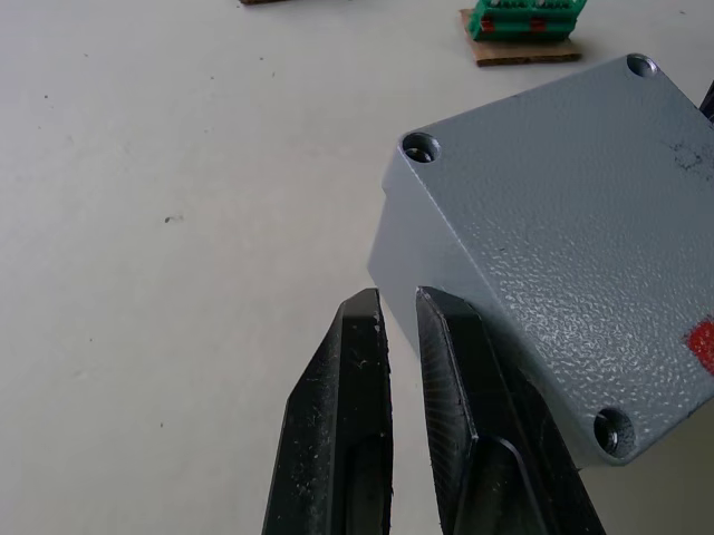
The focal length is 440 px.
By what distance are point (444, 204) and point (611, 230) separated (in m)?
0.035

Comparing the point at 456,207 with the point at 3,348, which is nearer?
the point at 456,207

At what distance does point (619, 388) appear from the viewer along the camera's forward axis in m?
0.076

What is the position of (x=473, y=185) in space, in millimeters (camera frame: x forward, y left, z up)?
(91, -24, 17)

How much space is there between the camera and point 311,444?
6.0cm

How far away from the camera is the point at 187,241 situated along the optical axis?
136 mm

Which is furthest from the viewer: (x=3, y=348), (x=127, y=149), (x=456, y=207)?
(x=127, y=149)

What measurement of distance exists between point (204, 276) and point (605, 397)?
0.353 feet

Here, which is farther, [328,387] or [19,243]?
[19,243]

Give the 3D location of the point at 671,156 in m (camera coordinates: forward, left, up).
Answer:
(0.100, -0.072, 0.025)

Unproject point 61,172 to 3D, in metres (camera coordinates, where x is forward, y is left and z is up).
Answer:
(0.140, 0.096, 0.031)

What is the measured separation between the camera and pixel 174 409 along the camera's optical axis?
0.116 meters

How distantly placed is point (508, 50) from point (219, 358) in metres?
0.169

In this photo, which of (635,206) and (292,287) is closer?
(635,206)

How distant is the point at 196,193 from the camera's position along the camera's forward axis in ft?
0.471

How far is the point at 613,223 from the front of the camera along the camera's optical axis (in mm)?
90

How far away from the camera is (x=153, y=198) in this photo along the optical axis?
14.1 centimetres

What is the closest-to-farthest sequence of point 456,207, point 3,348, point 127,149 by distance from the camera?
point 456,207, point 3,348, point 127,149

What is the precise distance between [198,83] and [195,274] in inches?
3.02

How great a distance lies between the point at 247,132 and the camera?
0.156 m

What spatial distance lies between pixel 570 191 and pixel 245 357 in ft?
0.305

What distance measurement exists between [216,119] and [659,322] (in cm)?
14.5

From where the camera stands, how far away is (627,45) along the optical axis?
0.204m
